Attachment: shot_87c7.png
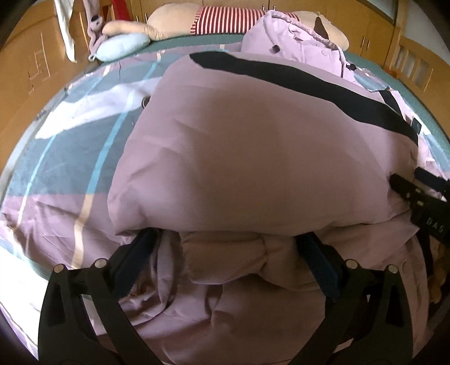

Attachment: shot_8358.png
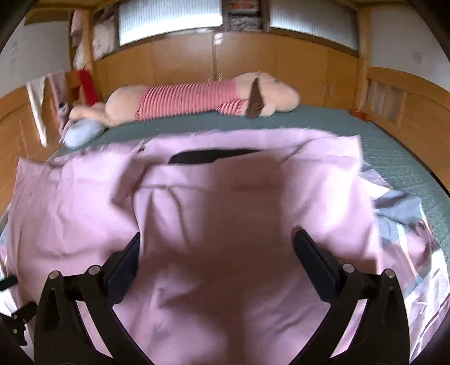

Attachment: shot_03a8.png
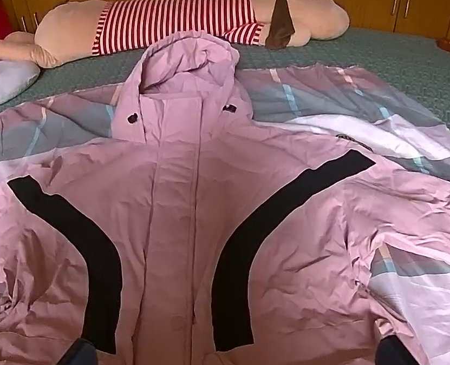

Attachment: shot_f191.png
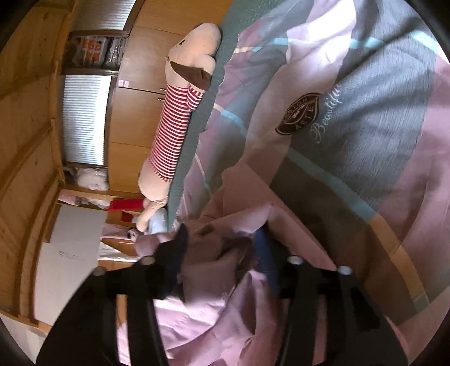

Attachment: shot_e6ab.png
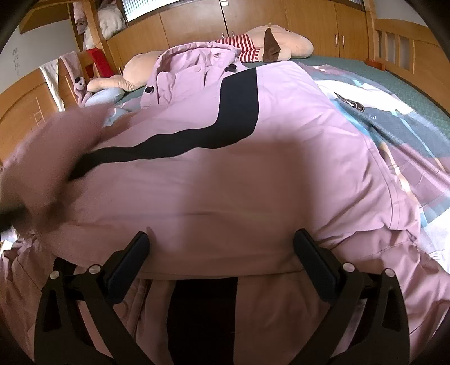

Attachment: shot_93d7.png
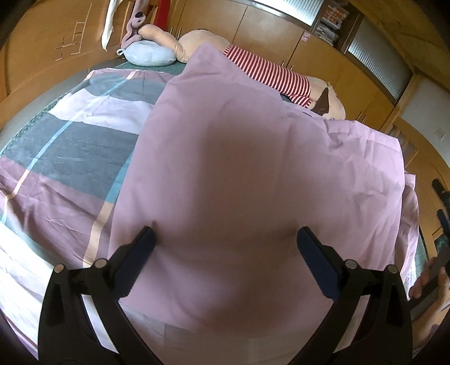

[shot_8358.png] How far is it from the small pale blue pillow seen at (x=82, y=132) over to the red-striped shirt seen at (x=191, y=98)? Looks like 22.9 in.
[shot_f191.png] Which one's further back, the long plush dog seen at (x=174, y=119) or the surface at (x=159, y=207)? I'd go with the surface at (x=159, y=207).
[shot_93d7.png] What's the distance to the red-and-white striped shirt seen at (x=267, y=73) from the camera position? Maybe 29.6 in.
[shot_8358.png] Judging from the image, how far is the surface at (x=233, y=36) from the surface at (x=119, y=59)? 29.3 in
